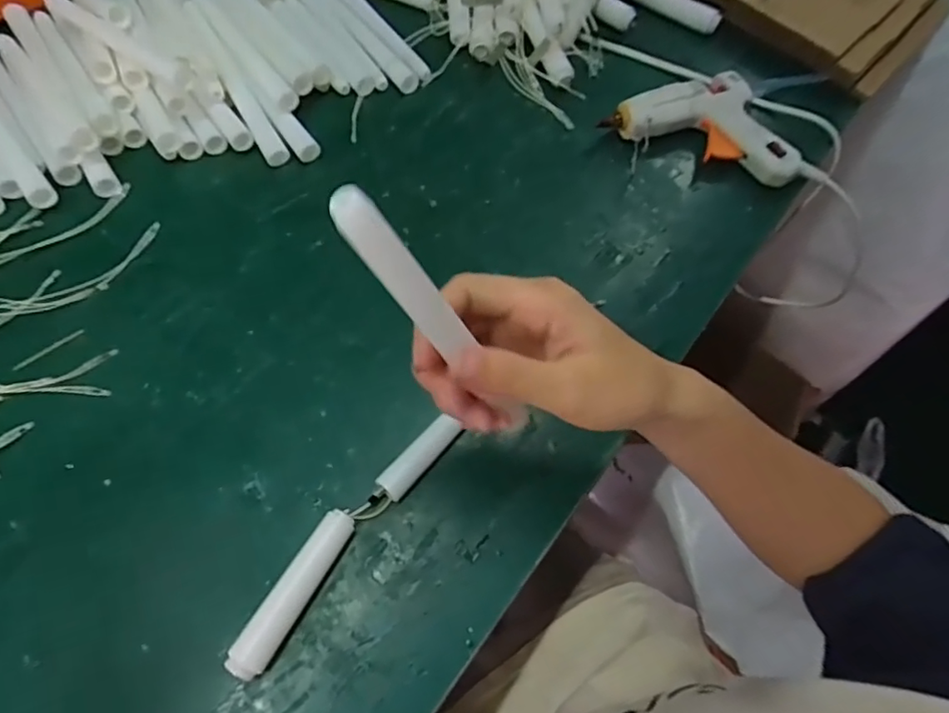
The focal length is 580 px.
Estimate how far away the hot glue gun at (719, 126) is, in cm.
45.9
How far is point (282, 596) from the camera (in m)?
0.297
